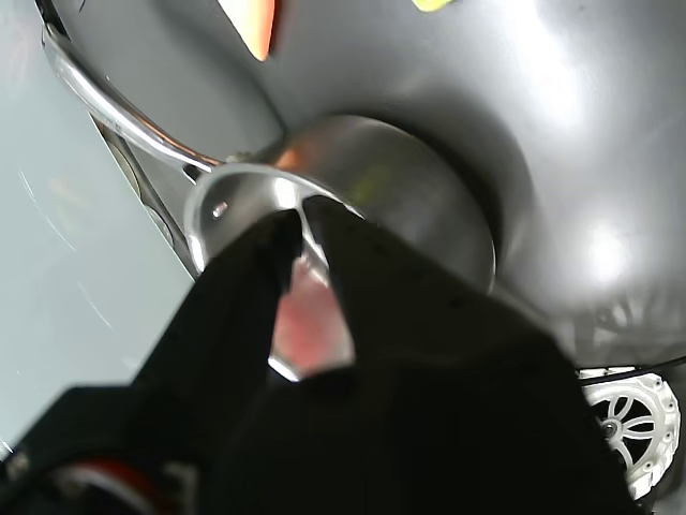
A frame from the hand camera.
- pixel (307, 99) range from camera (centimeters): 31
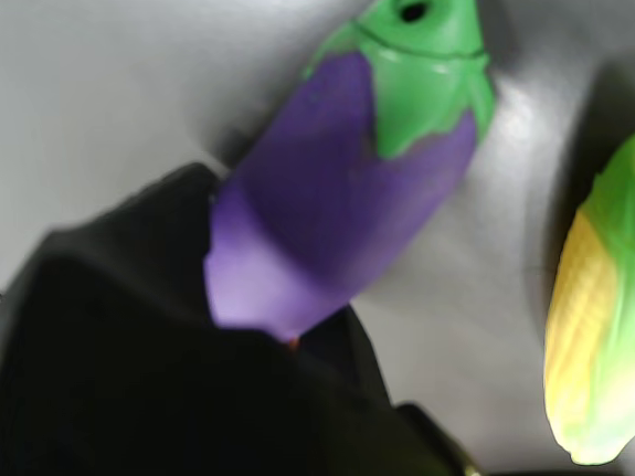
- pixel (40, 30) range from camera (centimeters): 10
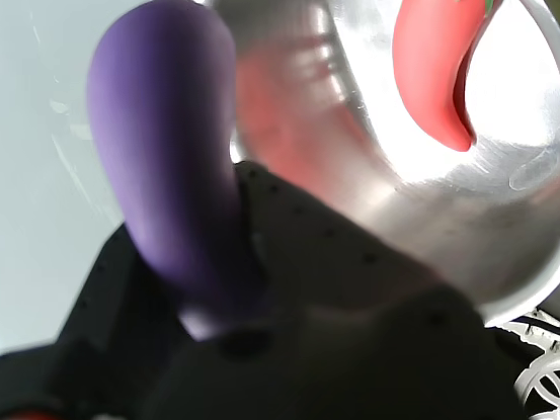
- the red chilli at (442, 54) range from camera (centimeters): 20
